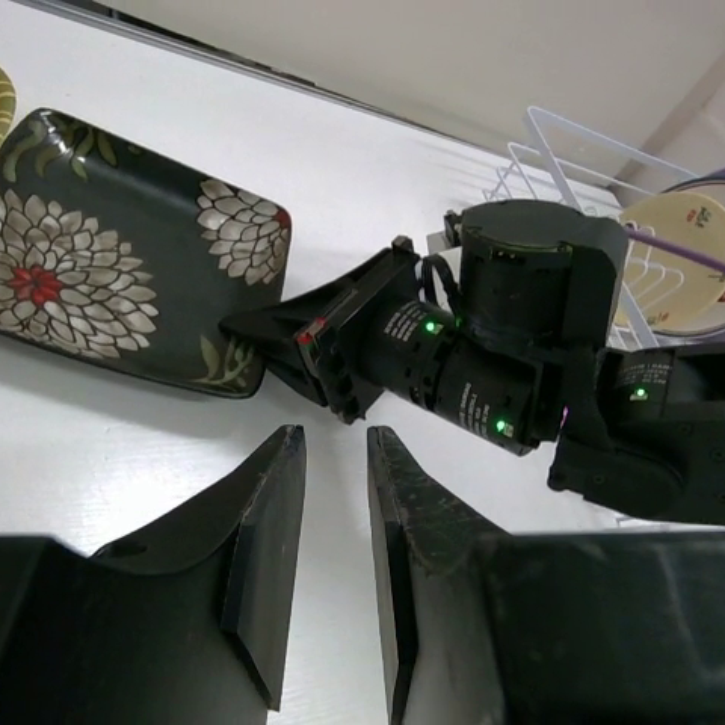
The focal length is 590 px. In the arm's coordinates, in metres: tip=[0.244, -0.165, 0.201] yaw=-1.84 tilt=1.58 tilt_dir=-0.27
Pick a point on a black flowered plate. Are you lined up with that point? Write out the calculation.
Black flowered plate: pixel (95, 249)
Where the gripper would land if lowered straight down: (162, 633)
Offset right in the picture ≈ -0.090 m
Offset up in the picture ≈ 0.215 m
Picture right, in the arm's axes = (cos(yaw), sin(yaw)) = (cos(-1.84), sin(-1.84)) = (-0.266, -0.964)
Picture up, in the arm's axes = (-sin(yaw), cos(yaw)) = (0.964, -0.266)
Move = offset right * picture right + offset up * picture up = -0.090 * (-0.266, -0.964) + 0.215 * (0.964, -0.266) = (0.231, 0.030) m
New position = tip + move = (0.244, -0.165) + (0.231, 0.030) = (0.475, -0.135) m
Length of the move = sqrt(0.231^2 + 0.030^2) = 0.233 m
Lined up (within 0.02 m)? 0.233 >= 0.02, so no
